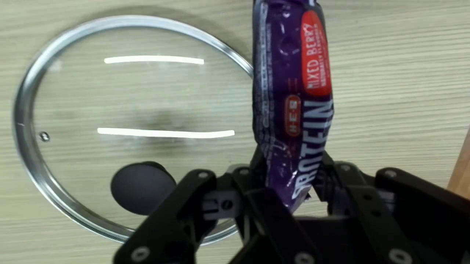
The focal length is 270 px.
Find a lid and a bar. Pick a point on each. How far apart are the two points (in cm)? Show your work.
Lid: at (139, 95), depth ≈ 27.1 cm
Bar: at (289, 84), depth ≈ 11.8 cm
Offset across the image ≈ 12.2 cm
Depth offset = 27.1 - 11.8 = 15.3 cm
Distance = sqrt(offset across the image^2 + depth offset^2) = sqrt(12.2^2 + 15.3^2) = 19.6 cm
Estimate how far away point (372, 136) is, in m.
0.300
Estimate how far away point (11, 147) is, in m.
0.295
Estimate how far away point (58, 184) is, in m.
0.321
